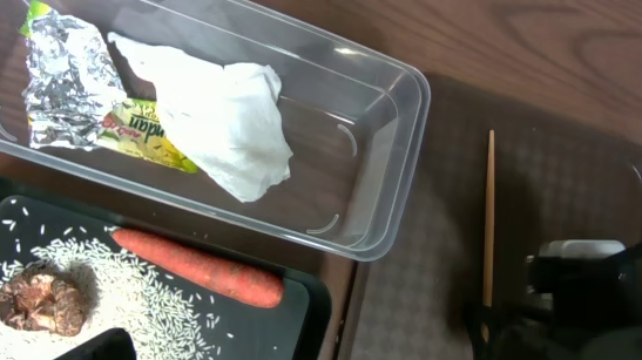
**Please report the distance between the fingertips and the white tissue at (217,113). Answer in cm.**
23.6

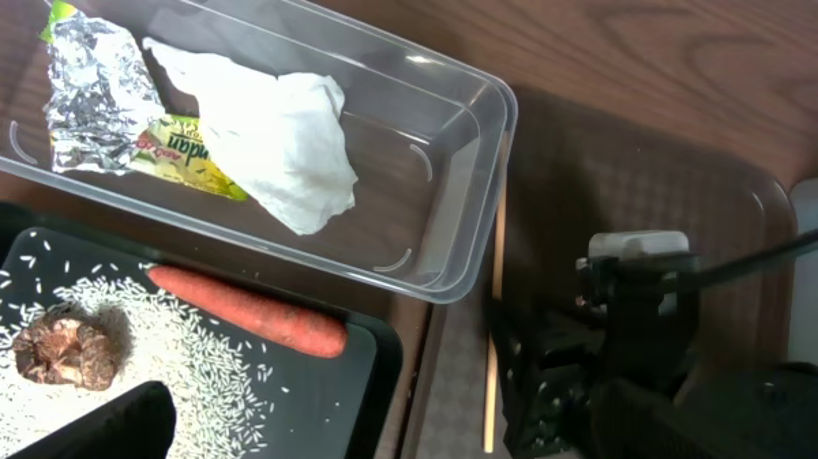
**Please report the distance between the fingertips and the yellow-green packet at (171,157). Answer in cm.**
25.7

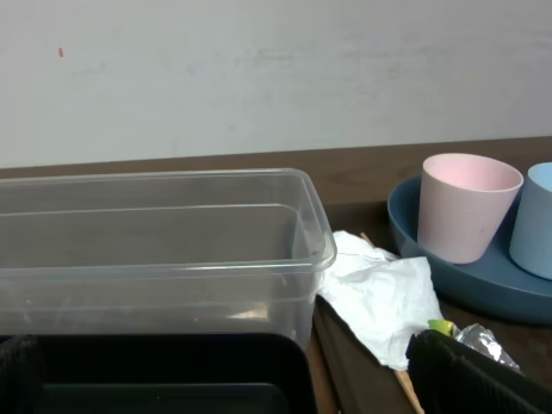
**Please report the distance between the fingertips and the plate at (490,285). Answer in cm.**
26.8

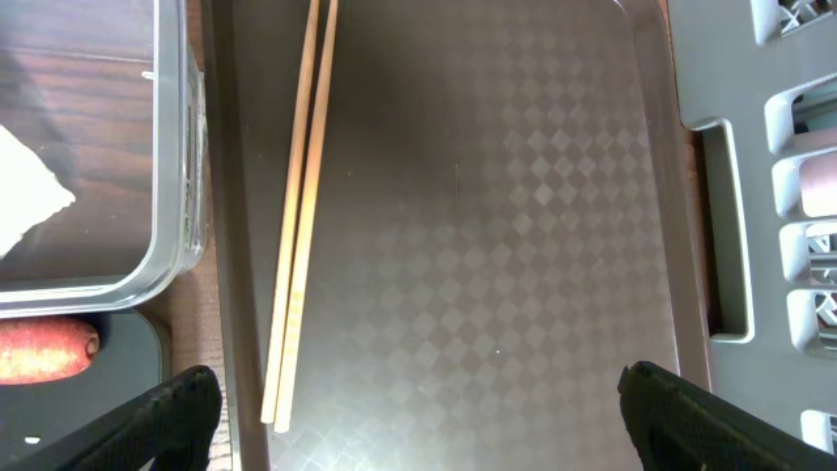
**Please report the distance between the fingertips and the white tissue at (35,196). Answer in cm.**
20.6

